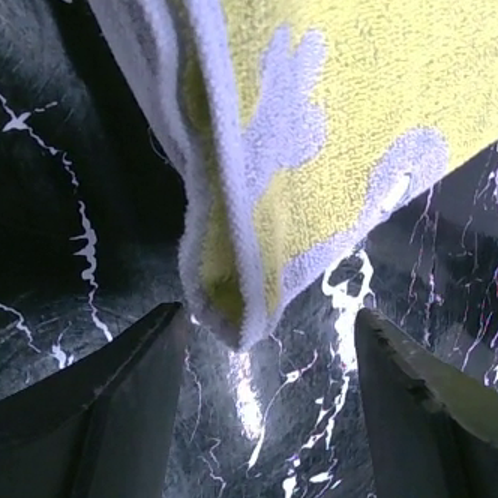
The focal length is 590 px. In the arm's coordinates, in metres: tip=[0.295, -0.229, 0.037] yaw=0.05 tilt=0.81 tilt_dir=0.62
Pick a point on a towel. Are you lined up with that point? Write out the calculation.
Towel: pixel (425, 33)
Going straight down, the gripper lands at: (205, 282)
Error right in the image ≈ 0.058 m
Error up in the image ≈ 0.066 m
Image right, in the arm's axes = (cos(yaw), sin(yaw)) = (cos(0.05), sin(0.05)) = (0.999, 0.050)
Image up, in the arm's axes = (-sin(yaw), cos(yaw)) = (-0.050, 0.999)
Move = error right · image right + error up · image up = 0.058 · (0.999, 0.050) + 0.066 · (-0.050, 0.999) = (0.055, 0.069) m
Target = tip + move = (0.295, -0.229) + (0.055, 0.069) = (0.350, -0.160) m
Distance to move = √(0.055² + 0.069²) = 0.088 m
Lined up (within 0.02 m)? 0.088 ≥ 0.02, so no
